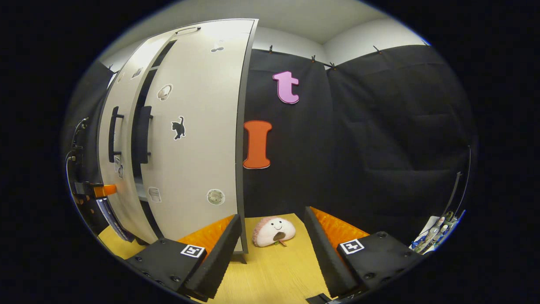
Input: what is distance of point (365,86) to the camera
Output: 76.3 centimeters
Input: How far is point (365,86) located from point (153,156)?
Output: 125.9 centimeters
Input: Where along the depth axis is point (340,101), counting from the camera?
Output: 97.6 centimeters
Input: what is distance of point (256,131) to the camera
Output: 84.7 centimeters
Input: I want to know how far point (340,101) is from point (283,98).
Output: 49.8 centimeters
Input: distance from camera to point (153,156)?
Output: 25.4 centimeters
Input: How far away does point (283,98) sit from the point where this was shot?
Output: 89.0 centimeters
